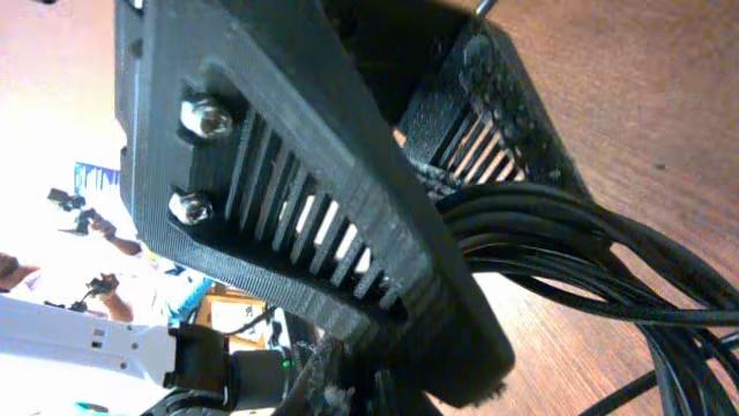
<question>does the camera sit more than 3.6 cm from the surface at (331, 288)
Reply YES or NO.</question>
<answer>YES</answer>
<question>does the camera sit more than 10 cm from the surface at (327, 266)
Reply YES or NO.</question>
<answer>NO</answer>
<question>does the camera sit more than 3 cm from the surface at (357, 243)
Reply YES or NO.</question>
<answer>YES</answer>
